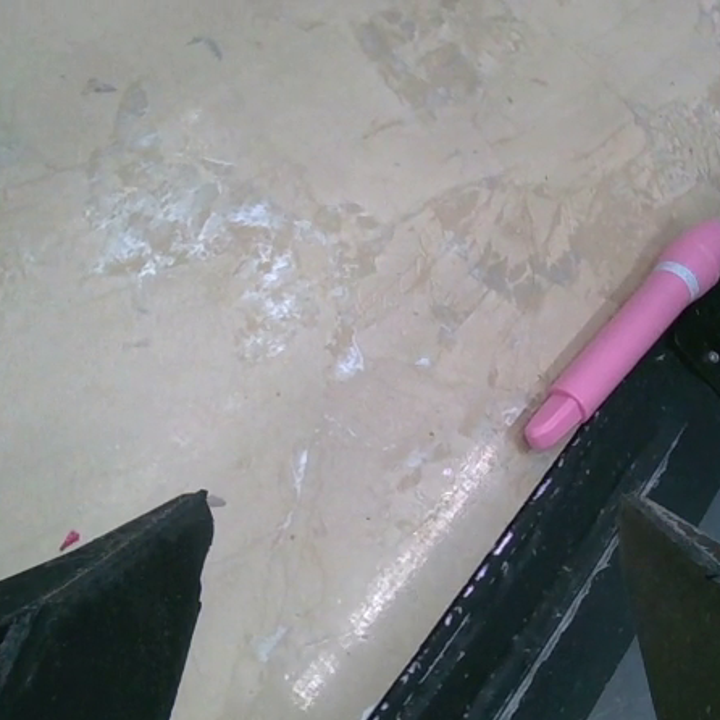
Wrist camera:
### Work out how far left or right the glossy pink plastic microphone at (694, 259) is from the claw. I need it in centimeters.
It's 18.4 centimeters right.

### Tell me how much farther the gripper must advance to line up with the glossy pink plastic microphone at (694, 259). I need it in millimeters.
Looks like 323 millimeters.

